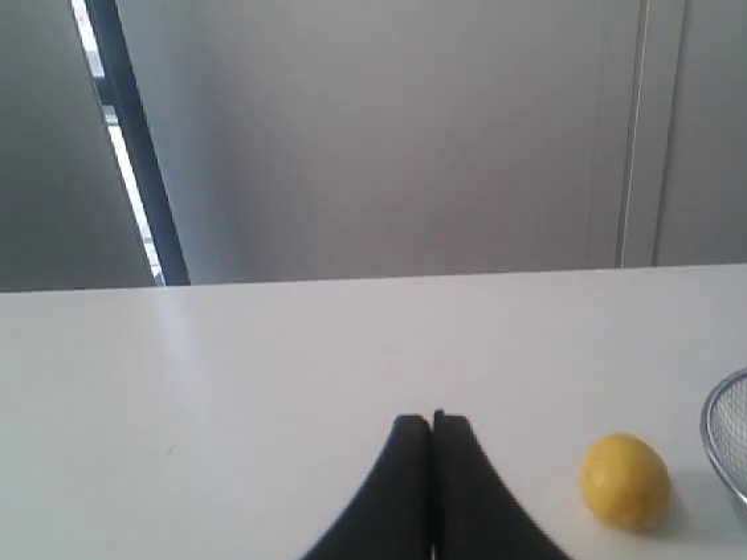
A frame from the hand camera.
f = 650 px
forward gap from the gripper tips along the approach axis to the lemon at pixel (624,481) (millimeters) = 234
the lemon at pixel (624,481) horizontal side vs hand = right
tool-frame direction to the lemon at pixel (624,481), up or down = down
